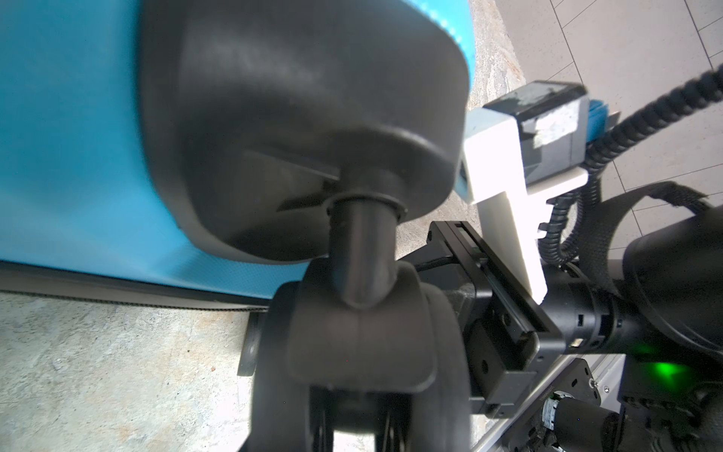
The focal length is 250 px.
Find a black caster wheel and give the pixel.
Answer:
(360, 339)

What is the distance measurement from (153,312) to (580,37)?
30.58 inches

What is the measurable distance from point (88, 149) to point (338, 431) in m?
0.079

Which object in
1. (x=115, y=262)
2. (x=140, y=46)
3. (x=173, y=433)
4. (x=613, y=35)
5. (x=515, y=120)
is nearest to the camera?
(x=140, y=46)

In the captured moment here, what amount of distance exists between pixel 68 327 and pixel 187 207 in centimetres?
22.8

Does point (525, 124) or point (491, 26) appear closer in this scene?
point (525, 124)

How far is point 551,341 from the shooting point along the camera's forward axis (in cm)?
11.4

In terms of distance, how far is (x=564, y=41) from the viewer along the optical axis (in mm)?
499

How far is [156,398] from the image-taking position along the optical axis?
0.202 m

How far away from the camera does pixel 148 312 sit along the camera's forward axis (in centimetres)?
20.9

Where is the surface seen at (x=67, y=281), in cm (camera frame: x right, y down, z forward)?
(-7.7, 1.1, 6.9)

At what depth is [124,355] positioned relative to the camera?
199 mm

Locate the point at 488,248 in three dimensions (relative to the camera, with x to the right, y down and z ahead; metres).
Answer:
(0.080, 0.006, 0.145)

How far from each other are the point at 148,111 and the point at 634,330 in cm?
25.1

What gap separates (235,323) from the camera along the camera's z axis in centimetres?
23.1

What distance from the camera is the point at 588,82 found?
19.13 inches

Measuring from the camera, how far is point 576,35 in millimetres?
483

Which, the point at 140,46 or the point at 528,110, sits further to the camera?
the point at 528,110
